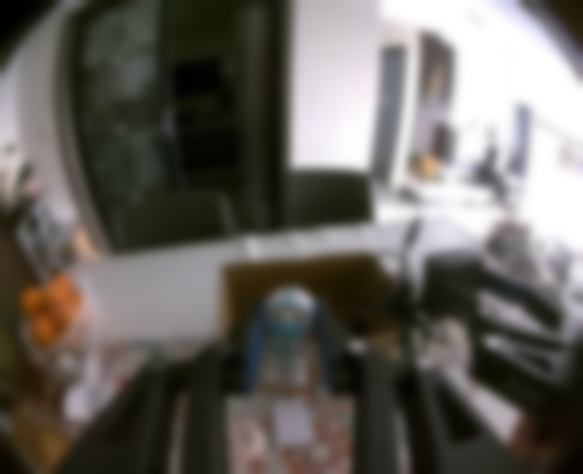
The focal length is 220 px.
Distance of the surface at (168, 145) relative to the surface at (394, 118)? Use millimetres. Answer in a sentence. The real-world distance between the surface at (394, 118) and the surface at (168, 145) is approximately 3219 millimetres.
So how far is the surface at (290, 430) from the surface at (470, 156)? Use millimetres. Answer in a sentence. In the real scene, the surface at (290, 430) and the surface at (470, 156) are separated by 3989 millimetres, point to point.
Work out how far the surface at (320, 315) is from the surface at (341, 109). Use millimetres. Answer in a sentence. As the crow flies, the surface at (320, 315) to the surface at (341, 109) is 1455 millimetres.
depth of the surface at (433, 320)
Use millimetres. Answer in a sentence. The estimated depth of the surface at (433, 320) from the camera is 119 millimetres.
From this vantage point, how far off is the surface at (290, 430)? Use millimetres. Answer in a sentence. Along the camera's viewing axis, the surface at (290, 430) is 240 millimetres out.
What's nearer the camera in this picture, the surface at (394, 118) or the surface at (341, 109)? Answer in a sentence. Checking the surface at (394, 118) against the surface at (341, 109), the one with less depth is the surface at (341, 109).
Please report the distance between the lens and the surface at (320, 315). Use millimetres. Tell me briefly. The surface at (320, 315) sits 99 millimetres from the camera.
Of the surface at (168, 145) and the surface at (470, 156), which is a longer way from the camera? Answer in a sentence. Of the pair the surface at (168, 145) and the surface at (470, 156), the one farther out is the surface at (470, 156).
